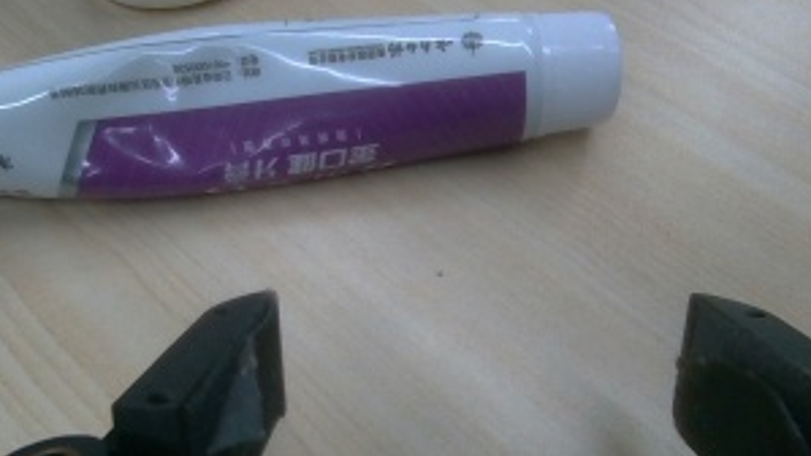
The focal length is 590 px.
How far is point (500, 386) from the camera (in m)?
0.131
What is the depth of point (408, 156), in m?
0.146
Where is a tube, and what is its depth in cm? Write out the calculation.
Pixel: (237, 107)
Opposite edges: (228, 29), (242, 188)
Span in pixels = √((242 − 228)² + (188 − 29)²) = 160 px
Physical span ≈ 3.7 cm
Distance from the camera = focal length × physical span ÷ span in pixels = 590 × 3.7 ÷ 160 = 13.6 cm
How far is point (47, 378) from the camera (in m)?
0.135
